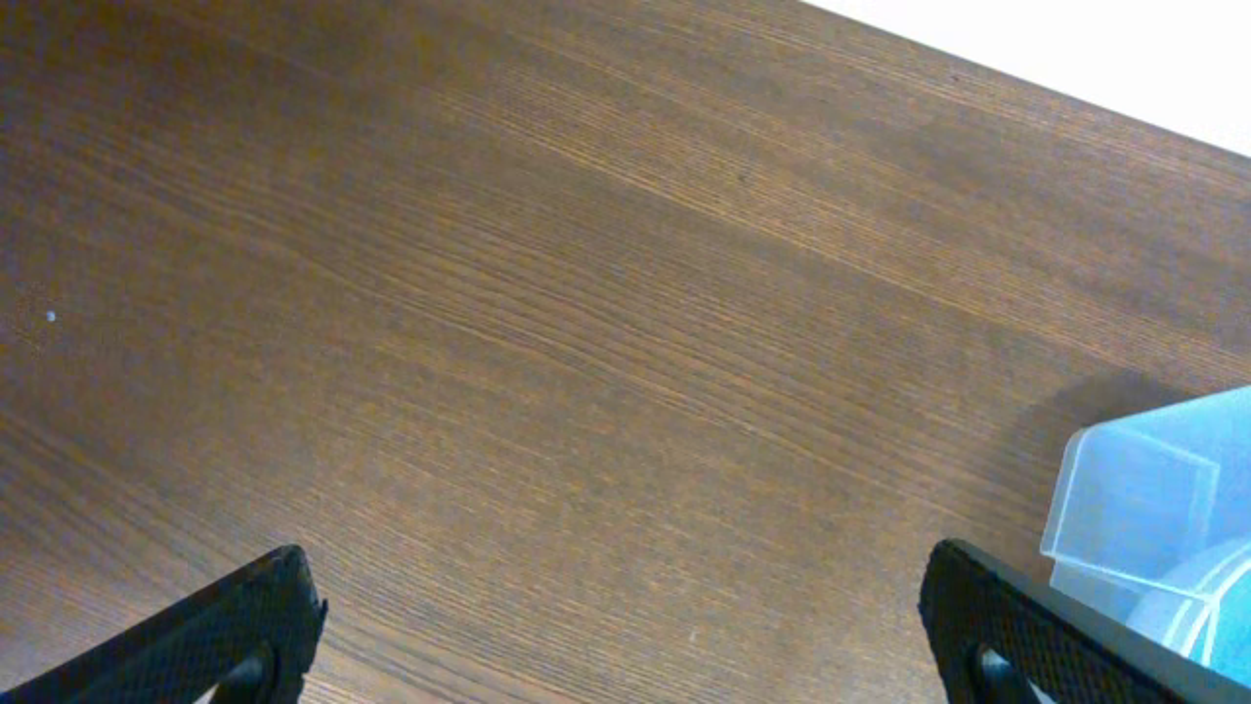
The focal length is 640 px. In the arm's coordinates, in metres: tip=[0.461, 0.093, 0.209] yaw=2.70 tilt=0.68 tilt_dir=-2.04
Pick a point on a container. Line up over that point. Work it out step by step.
Container: pixel (1148, 521)
Where the gripper would land: (613, 524)
Gap right in the image ≈ 0.265 m
Gap up in the image ≈ 0.003 m
Image right, in the arm's axes = (cos(yaw), sin(yaw)) = (cos(2.70), sin(2.70)) = (-0.904, 0.427)
Image up, in the arm's axes = (-sin(yaw), cos(yaw)) = (-0.427, -0.904)
Move = gap right × image right + gap up × image up = 0.265 × (-0.904, 0.427) + 0.003 × (-0.427, -0.904) = (-0.241, 0.110) m
New position = tip + move = (0.461, 0.093) + (-0.241, 0.110) = (0.220, 0.203) m
Distance to move = √((-0.241)² + 0.110²) = 0.265 m
Lined up already (within 0.02 m)? 0.265 ≥ 0.02, so no
